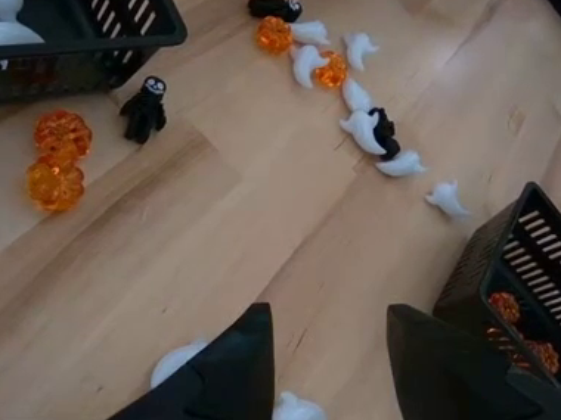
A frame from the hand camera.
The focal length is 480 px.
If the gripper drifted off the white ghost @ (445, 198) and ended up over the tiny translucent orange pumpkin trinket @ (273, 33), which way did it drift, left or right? Left.
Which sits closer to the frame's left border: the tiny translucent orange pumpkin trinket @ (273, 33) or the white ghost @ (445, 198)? The tiny translucent orange pumpkin trinket.
